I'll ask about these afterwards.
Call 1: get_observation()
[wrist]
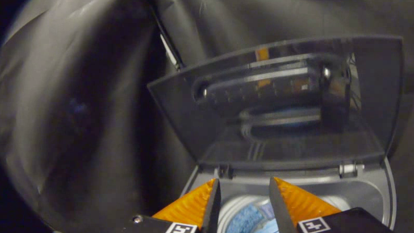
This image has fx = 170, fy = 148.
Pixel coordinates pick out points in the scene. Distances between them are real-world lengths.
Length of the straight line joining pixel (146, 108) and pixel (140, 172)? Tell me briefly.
Somewhere around 0.158 m.

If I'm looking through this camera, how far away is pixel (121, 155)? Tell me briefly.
Close to 0.307 m.

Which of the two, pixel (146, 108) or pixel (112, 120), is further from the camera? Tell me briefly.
Looks like pixel (146, 108).

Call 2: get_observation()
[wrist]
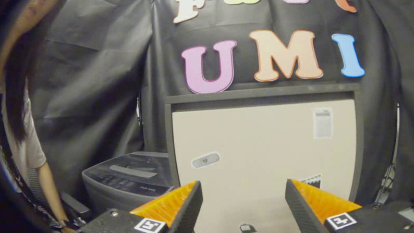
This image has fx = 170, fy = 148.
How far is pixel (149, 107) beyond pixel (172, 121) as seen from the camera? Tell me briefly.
by 0.578 m

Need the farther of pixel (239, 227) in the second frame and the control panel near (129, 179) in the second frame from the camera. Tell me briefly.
That's the control panel near (129, 179) in the second frame.

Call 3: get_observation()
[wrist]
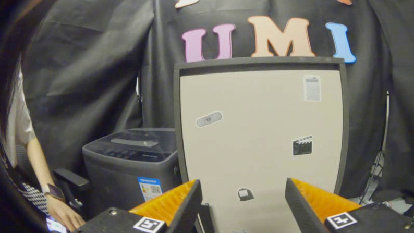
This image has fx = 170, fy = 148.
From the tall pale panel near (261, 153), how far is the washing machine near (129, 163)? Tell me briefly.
roughly 0.330 m

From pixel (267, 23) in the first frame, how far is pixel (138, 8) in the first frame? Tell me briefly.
About 0.297 m.

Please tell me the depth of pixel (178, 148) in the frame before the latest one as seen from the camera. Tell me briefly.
Roughly 0.287 m from the viewpoint.

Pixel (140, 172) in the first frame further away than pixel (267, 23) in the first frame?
yep

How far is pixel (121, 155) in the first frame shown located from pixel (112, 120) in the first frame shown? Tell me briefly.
I'd say 0.079 m.

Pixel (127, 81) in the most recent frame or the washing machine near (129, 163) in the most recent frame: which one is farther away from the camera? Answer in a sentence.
Pixel (127, 81) in the most recent frame is the more distant one.

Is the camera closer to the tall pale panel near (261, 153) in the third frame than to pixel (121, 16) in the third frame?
yep

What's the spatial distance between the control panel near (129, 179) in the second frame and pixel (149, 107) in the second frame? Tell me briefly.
Approximately 0.511 m.

